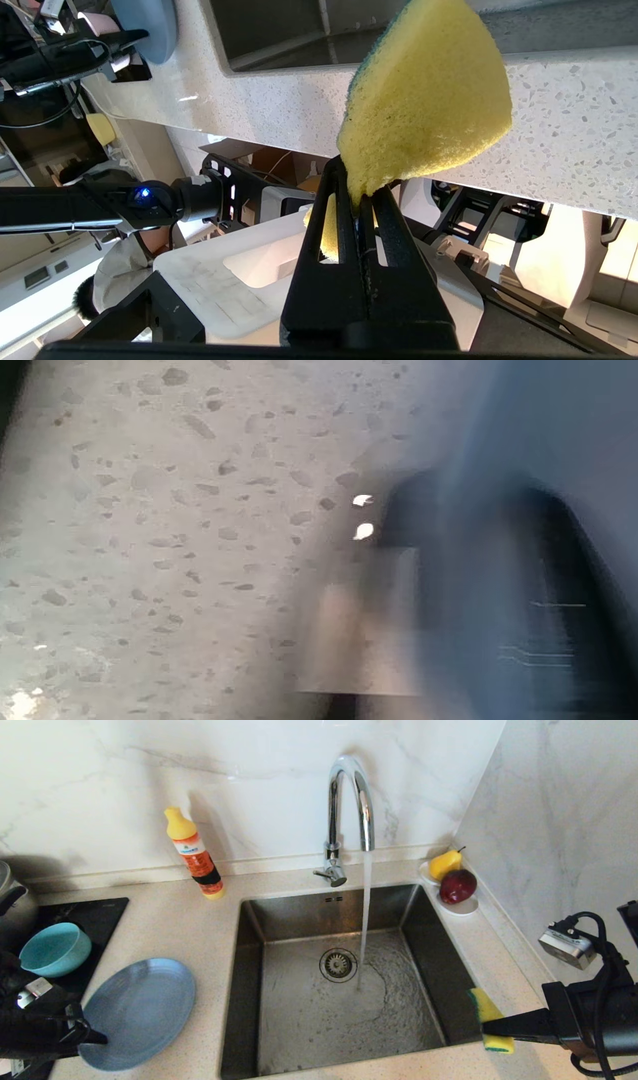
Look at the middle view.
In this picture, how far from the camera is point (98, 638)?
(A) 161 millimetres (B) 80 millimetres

(A)

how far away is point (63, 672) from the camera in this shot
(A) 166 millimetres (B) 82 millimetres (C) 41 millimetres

(A)

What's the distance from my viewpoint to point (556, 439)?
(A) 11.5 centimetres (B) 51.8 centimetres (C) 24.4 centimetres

(A)

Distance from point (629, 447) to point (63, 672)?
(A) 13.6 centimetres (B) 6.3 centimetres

(A)

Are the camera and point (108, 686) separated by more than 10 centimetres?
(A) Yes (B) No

(A)

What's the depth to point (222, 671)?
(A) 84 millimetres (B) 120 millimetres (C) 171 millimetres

(C)

